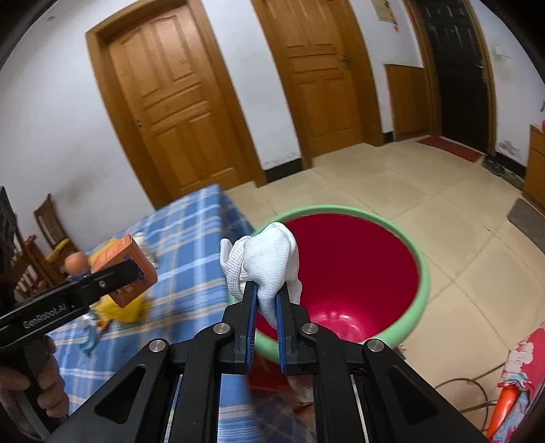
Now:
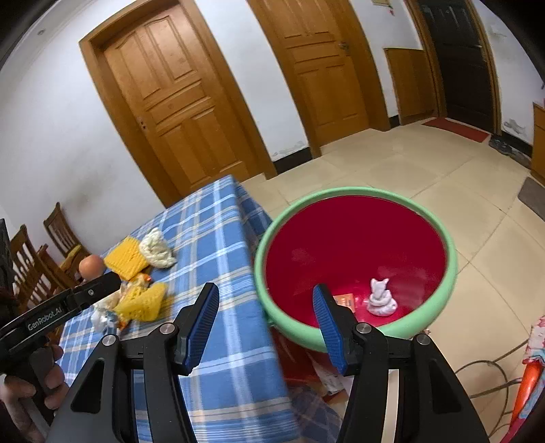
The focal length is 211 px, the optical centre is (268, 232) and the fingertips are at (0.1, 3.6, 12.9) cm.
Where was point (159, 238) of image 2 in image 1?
[143, 242]
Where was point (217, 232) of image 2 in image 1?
[198, 241]
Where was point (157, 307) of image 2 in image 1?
[136, 310]
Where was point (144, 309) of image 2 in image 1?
[124, 311]
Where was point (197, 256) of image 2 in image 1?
[177, 264]
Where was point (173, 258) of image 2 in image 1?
[155, 263]
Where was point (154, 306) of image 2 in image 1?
[134, 308]
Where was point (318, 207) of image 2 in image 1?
[297, 224]
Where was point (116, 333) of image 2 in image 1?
[96, 331]
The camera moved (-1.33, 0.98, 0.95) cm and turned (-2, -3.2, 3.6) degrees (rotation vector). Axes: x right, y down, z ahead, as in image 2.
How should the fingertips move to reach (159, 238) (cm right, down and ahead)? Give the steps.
Match in image 1: (143, 242)
Lens distortion: too large to triangulate
Depth by eye ~ 27.9 cm
Right of the camera ~ -15.8 cm
Down from the camera ~ 0.7 cm
From the fingertips = (right, down, depth) - fingertips = (-15.8, 0.7, 27.9) - (0.1, 3.6, 12.9) = (-15.9, -2.9, 15.0) cm
Would closing now pinch that exact spot? no
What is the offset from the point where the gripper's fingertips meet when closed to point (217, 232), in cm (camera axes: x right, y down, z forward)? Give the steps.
Match in image 1: (198, 241)
Lens distortion: small
With the camera's turn undone = (198, 241) rotated by (2, 3.2, -3.6) degrees = (211, 237)
Parallax in x = 211 - 217 = -6 px, too small to triangulate
Depth by eye ~ 31.7 cm
Right of the camera ~ -7.8 cm
Down from the camera ~ -0.1 cm
From the fingertips = (right, down, depth) - fingertips = (-7.8, -0.1, 31.7) - (0.1, 3.6, 12.9) = (-7.9, -3.7, 18.8) cm
Would closing now pinch that exact spot? no
